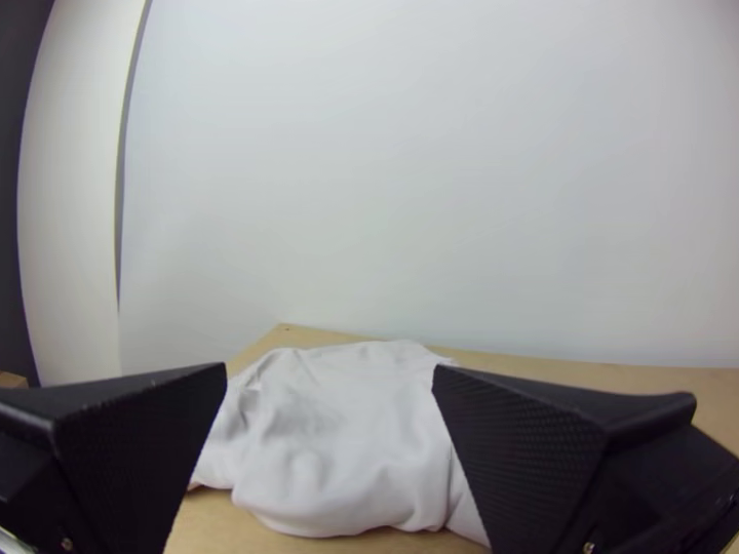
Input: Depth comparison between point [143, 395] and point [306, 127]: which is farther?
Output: point [306, 127]
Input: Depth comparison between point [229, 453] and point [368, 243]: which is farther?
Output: point [368, 243]
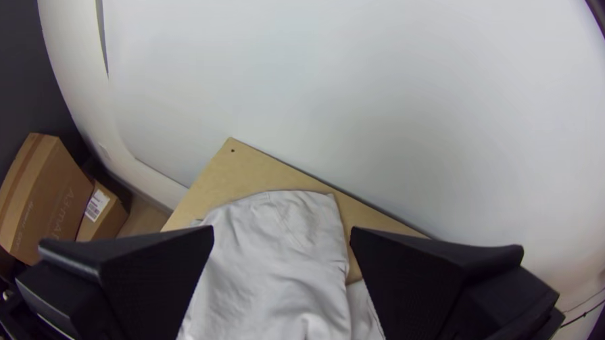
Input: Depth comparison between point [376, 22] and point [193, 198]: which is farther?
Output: point [193, 198]
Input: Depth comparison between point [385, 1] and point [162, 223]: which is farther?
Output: point [162, 223]
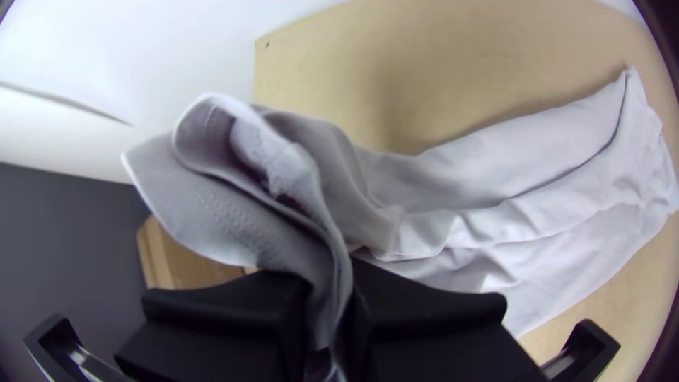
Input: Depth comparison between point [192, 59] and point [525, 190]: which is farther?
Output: point [192, 59]
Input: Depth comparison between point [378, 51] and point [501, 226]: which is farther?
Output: point [378, 51]
